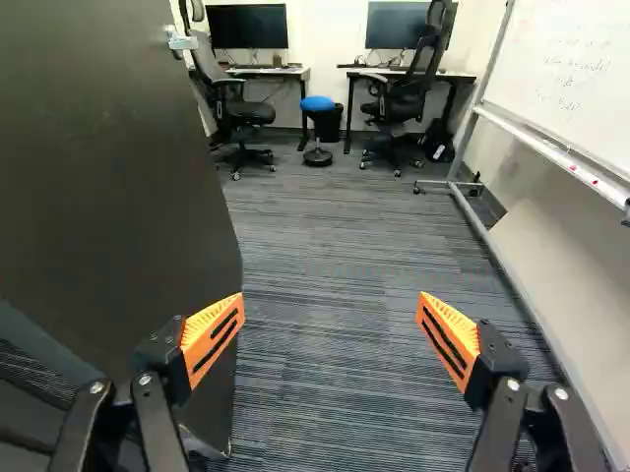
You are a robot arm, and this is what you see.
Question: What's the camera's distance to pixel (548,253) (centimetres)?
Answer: About 109.6 centimetres.

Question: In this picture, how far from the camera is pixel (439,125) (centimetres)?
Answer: About 266.4 centimetres.

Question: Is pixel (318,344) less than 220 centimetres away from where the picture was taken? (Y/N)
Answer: Y.

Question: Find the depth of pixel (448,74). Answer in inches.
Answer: About 89.2 inches.

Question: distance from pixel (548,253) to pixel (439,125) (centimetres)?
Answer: About 213.2 centimetres.

